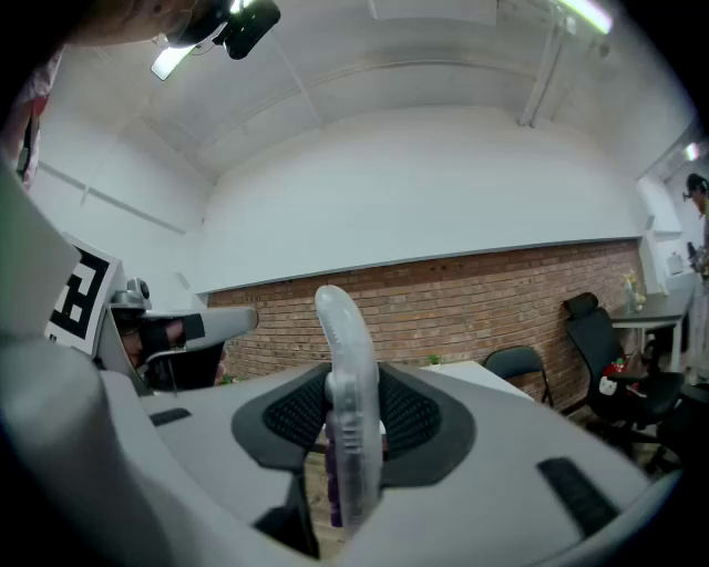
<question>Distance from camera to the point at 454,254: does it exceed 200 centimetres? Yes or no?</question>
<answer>no</answer>
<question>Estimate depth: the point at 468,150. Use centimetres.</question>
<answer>95.8 centimetres</answer>
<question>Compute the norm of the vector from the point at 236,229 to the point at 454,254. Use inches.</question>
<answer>72.8 inches</answer>
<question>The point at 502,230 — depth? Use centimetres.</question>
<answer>82.2 centimetres</answer>
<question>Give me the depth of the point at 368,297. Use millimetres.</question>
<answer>1108 millimetres</answer>
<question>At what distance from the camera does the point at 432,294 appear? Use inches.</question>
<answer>39.5 inches</answer>
